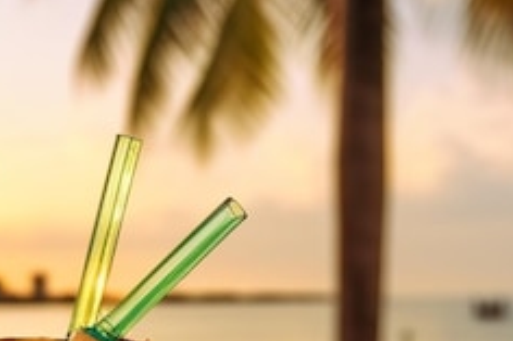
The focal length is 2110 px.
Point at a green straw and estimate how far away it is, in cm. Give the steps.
Location: (105, 231)
Edges: (79, 331), (129, 137)
Span in pixels = √((129 - 79)² + (331 - 137)²) = 200 px
True span ≈ 5.5 cm
Distance = focal length · true span / span in pixels = 2110 · 5.5 / 200 = 58.0 cm
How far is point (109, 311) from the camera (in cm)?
58.1
